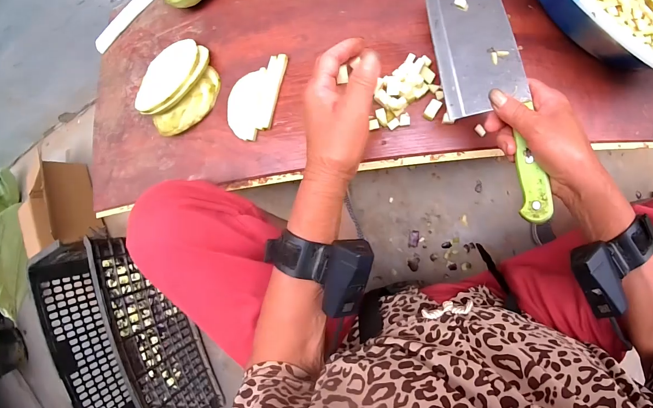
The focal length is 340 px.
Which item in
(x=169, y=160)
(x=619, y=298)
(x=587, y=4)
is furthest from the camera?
(x=169, y=160)

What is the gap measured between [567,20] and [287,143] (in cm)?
38.7

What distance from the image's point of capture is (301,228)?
29.1 centimetres

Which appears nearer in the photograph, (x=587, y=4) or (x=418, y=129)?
(x=587, y=4)

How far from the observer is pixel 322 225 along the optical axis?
292mm

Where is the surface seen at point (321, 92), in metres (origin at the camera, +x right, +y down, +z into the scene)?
(-0.007, -0.093, 0.274)

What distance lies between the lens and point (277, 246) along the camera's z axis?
0.301m

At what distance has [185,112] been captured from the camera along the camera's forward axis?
0.412 meters

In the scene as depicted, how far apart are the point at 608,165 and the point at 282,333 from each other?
751mm

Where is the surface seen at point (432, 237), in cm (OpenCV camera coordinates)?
(20.8, 6.7, 64.0)

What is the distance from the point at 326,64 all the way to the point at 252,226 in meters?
0.189

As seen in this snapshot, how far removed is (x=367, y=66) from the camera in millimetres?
257

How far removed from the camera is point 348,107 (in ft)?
0.867

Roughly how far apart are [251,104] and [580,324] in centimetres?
46.7

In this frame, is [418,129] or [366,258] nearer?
[366,258]

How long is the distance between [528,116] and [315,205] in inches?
7.73

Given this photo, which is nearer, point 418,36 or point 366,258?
point 366,258

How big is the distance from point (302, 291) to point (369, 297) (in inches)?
6.15

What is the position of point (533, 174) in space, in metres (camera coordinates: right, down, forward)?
(0.176, -0.028, 0.249)

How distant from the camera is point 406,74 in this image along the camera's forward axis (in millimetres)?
351

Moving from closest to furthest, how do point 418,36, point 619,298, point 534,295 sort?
point 619,298
point 534,295
point 418,36

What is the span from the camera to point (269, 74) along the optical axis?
40.2cm

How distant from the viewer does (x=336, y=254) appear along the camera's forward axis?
10.71 inches
